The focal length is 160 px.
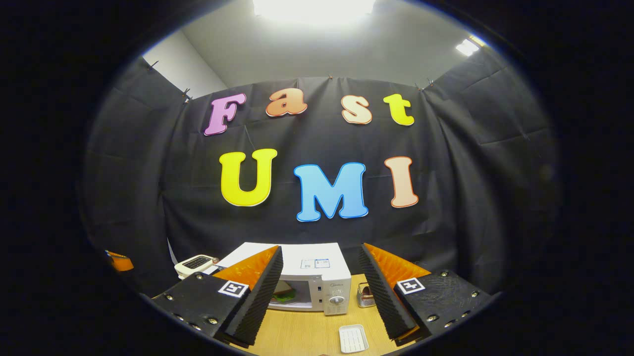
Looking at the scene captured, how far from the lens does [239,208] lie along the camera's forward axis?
696 mm

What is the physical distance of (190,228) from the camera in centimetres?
61.4

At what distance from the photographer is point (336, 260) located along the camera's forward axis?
0.461 metres

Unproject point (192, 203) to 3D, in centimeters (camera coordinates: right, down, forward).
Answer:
(-65.9, 13.2, 64.1)

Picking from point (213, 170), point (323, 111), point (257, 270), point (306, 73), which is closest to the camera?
point (257, 270)

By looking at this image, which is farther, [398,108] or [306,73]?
[306,73]

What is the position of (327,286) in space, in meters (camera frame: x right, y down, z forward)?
(0.024, 0.317, 0.336)

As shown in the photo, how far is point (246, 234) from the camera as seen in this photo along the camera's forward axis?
0.690 m

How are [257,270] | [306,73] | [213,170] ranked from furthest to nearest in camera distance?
1. [306,73]
2. [213,170]
3. [257,270]

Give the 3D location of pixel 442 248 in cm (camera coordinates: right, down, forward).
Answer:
(75.0, 46.1, 65.3)

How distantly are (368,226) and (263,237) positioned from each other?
1.739ft

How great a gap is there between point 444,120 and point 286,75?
6.520 ft

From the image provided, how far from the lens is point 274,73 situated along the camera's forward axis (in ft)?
5.352

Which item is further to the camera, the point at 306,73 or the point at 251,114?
the point at 306,73

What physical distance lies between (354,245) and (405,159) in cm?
60.3

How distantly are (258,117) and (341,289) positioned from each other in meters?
0.925

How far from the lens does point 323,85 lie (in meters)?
0.838

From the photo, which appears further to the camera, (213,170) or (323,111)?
(323,111)

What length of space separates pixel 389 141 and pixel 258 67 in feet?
6.490

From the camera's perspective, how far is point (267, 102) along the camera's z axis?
77.9cm

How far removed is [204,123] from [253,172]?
1.587 ft

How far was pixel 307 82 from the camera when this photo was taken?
0.830m

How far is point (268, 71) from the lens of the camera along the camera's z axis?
156.8 cm
